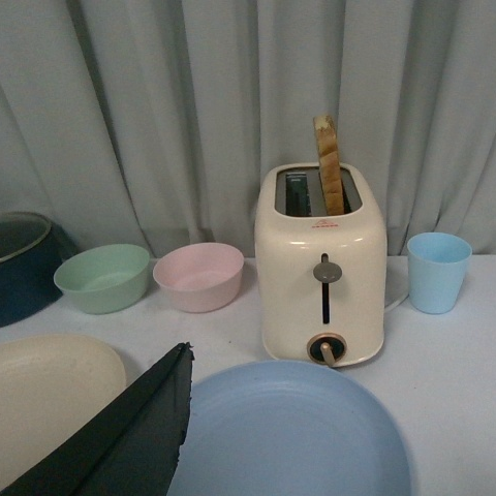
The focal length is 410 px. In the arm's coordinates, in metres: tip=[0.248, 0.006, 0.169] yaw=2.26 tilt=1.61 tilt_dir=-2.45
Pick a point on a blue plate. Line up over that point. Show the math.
Blue plate: at (290, 435)
Spot straight below the gripper: below the picture
Error right in the picture: about -0.033 m
Error up in the picture: about 0.169 m
Picture right, in the arm's axes = (cos(yaw), sin(yaw)) = (cos(2.26), sin(2.26)) = (-0.636, 0.772)
Picture up, in the arm's axes = (-sin(yaw), cos(yaw)) = (-0.772, -0.636)
Move = error right * picture right + error up * picture up = -0.033 * (-0.636, 0.772) + 0.169 * (-0.772, -0.636) = (-0.109, -0.133) m
New position = tip + move = (0.248, 0.006) + (-0.109, -0.133) = (0.139, -0.127) m
Distance to move = sqrt((-0.109)^2 + (-0.133)^2) = 0.172 m
Lined up before moving (within 0.02 m)? 0.172 >= 0.02, so no
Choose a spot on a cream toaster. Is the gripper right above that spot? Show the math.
Cream toaster: at (320, 269)
Spot straight below the gripper: below the picture
Error right in the picture: about -0.003 m
Error up in the picture: about 0.229 m
Picture right, in the arm's axes = (cos(yaw), sin(yaw)) = (cos(2.26), sin(2.26)) = (-0.636, 0.772)
Picture up, in the arm's axes = (-sin(yaw), cos(yaw)) = (-0.772, -0.636)
Move = error right * picture right + error up * picture up = -0.003 * (-0.636, 0.772) + 0.229 * (-0.772, -0.636) = (-0.175, -0.148) m
New position = tip + move = (0.248, 0.006) + (-0.175, -0.148) = (0.073, -0.142) m
Distance to move = sqrt((-0.175)^2 + (-0.148)^2) = 0.229 m
Lined up (within 0.02 m)? 0.229 >= 0.02, so no
